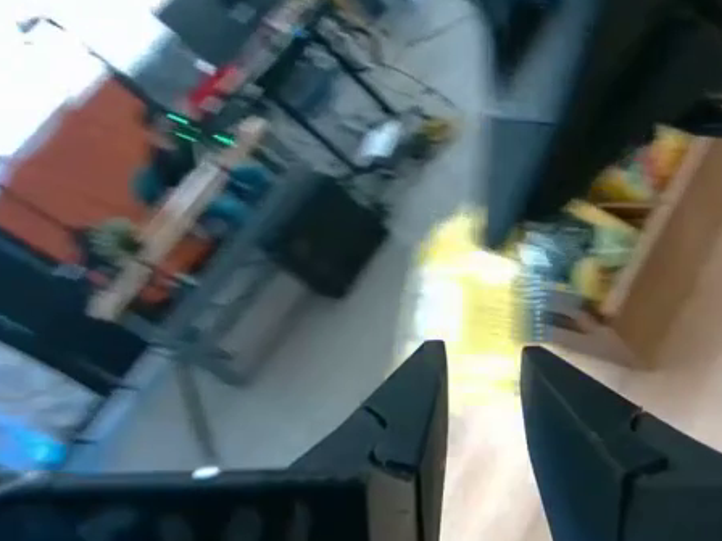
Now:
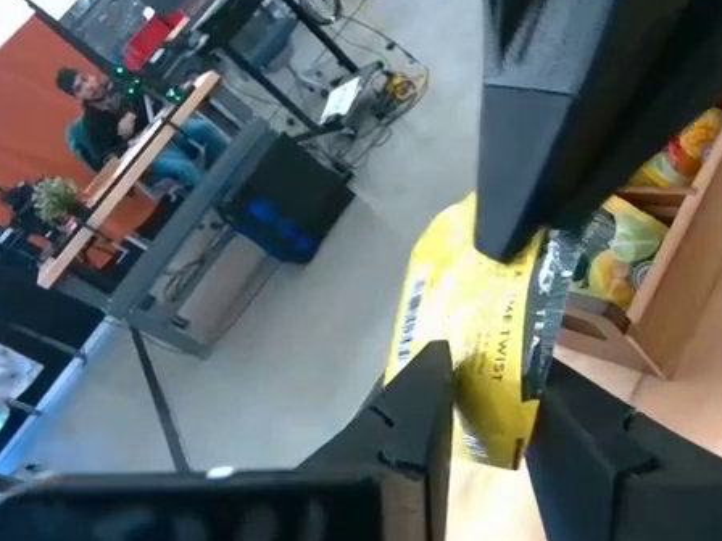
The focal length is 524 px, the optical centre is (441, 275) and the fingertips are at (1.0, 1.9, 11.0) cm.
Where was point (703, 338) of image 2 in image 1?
[679, 334]
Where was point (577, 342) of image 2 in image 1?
[569, 339]
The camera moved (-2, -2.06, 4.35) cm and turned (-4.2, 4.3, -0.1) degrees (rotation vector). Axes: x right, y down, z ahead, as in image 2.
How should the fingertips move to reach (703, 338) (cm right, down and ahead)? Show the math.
In image 1: (679, 334)
Lens distortion: small
With the camera's turn undone = (679, 334) rotated by (4.2, -4.3, 0.1) degrees = (632, 295)
Shift in x = 632 − 703 = -71 px
Pixels from centre = 632 − 441 = 191 px
Depth = (focal length × move right − pixels from centre × move ahead) ÷ shift = (524 × (-2) − 191 × 4.35) ÷ (-71) = (-1048 − 830.85) ÷ (-71) = -1878.85 ÷ (-71) = 26.5 cm
Right of the camera ≈ 13.4 cm
Down from the camera ≈ 3.2 cm
From the fingertips = (right, down, depth) − fingertips = (13.4, 3.2, 26.5) − (1.0, 1.9, 11.0) = (12.4, 1.3, 15.5) cm
Between the fingers? no
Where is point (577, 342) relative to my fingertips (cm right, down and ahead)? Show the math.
In image 1: (569, 339)
Lens distortion: small
With the camera's turn undone = (569, 339) rotated by (4.2, -4.3, 0.1) degrees = (527, 300)
Shift in x = 527 − 577 = -50 px
Pixels from centre = 527 − 441 = 86 px
Depth = (focal length × move right − pixels from centre × move ahead) ÷ shift = (524 × (-2) − 86 × 4.35) ÷ (-50) = (-1048 − 374.1) ÷ (-50) = -1422.1 ÷ (-50) = 28.4 cm
Right of the camera = (x − centre x) × depth ÷ focal length = (577 − 441) × 28.4 ÷ 524 = 7.4 cm
Down from the camera = (y − centre y) × depth ÷ focal length = (342 − 275) × 28.4 ÷ 524 = 3.6 cm
From the fingertips = (right, down, depth) − fingertips = (7.4, 3.6, 28.4) − (1.0, 1.9, 11.0) = (6.4, 1.7, 17.4) cm
Between the fingers? no
